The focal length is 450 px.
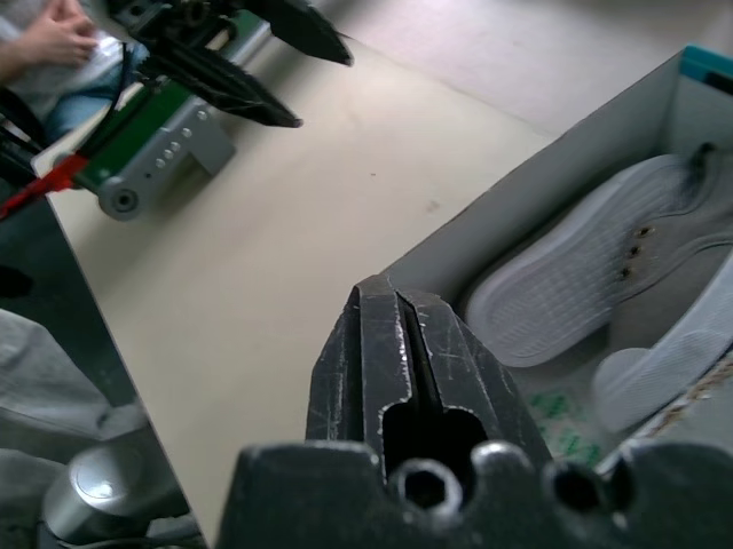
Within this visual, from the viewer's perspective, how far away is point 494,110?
0.392m

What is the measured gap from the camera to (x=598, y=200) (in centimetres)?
24.4

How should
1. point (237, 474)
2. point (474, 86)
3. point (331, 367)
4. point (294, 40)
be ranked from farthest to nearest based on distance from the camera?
1. point (474, 86)
2. point (294, 40)
3. point (331, 367)
4. point (237, 474)

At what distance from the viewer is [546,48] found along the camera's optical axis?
1.361ft

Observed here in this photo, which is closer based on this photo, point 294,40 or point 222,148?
point 294,40

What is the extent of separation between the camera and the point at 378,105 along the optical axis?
0.425 metres

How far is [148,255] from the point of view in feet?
1.267

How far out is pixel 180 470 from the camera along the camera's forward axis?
0.913ft

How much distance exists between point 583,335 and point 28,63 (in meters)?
1.111

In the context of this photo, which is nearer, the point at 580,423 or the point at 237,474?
the point at 237,474

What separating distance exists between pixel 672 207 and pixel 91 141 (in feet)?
1.400

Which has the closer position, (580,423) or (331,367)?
(331,367)

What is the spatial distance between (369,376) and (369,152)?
348 millimetres

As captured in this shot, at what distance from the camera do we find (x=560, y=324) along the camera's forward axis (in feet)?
0.810

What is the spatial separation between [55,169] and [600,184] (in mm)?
406

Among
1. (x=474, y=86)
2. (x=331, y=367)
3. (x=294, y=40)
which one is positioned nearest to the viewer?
(x=331, y=367)

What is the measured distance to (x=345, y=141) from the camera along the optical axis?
403 mm

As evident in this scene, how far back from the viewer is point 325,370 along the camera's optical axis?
0.069 meters

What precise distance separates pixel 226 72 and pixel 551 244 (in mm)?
185

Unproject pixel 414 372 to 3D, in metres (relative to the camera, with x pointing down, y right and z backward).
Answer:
(0.014, 0.008, -0.067)

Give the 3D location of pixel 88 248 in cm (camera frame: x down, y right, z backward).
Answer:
(-2.4, -25.4, -41.7)

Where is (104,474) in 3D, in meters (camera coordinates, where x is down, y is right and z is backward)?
(0.174, -0.225, -0.390)

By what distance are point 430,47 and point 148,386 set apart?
0.404 metres
